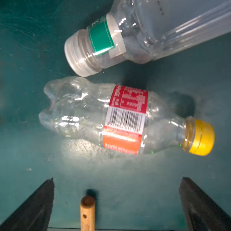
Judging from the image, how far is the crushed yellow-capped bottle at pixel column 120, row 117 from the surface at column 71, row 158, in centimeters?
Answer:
13.7 cm
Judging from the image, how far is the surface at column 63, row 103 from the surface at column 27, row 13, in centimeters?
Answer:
11.9 cm
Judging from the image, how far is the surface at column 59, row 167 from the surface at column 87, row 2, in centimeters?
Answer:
21.5 cm
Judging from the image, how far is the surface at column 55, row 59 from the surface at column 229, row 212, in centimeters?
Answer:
28.5 cm
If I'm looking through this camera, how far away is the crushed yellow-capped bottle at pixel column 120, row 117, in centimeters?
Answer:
11.8 cm
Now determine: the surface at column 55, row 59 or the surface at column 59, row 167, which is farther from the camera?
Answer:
the surface at column 59, row 167
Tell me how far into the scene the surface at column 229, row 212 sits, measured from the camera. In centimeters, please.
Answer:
19.7 cm
